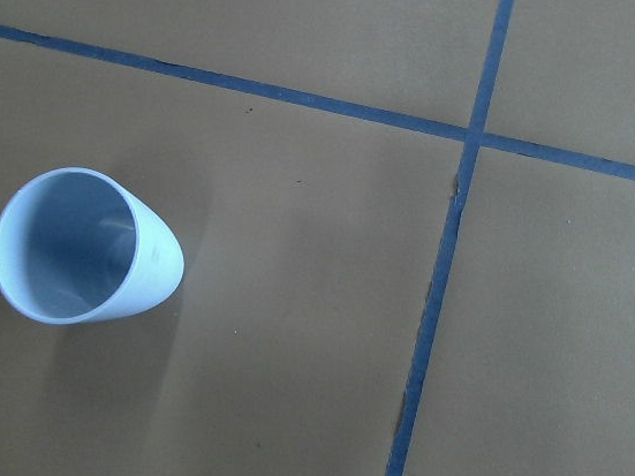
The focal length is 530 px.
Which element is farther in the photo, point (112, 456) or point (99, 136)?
point (99, 136)

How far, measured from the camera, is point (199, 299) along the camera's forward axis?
0.366 meters

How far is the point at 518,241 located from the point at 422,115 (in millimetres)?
108

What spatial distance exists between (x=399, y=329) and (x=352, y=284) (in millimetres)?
43

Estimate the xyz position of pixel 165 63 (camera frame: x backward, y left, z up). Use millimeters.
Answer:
(-396, 114, 130)

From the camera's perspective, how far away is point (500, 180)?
1.190 ft

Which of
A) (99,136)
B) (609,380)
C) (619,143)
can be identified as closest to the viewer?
(609,380)

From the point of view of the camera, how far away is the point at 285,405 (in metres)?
0.350

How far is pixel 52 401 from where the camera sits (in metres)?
0.362

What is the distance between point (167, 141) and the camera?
38.6 cm

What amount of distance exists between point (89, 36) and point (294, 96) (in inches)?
6.62

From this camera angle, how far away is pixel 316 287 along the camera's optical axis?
36.1 centimetres

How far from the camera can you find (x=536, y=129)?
36.6cm

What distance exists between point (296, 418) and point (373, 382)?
0.055m

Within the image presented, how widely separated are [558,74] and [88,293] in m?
0.353

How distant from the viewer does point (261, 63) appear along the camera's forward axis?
1.280 ft

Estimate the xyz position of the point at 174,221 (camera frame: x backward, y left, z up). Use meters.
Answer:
(-0.376, 0.101, 0.011)

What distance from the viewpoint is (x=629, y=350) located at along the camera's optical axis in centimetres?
33.9

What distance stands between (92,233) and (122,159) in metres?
0.067

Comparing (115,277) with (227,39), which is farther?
(227,39)

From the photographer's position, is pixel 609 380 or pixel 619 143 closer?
pixel 609 380

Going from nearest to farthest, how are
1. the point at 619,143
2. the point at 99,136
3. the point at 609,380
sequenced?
the point at 609,380
the point at 619,143
the point at 99,136

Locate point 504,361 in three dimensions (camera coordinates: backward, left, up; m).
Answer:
(-0.344, -0.120, -0.079)
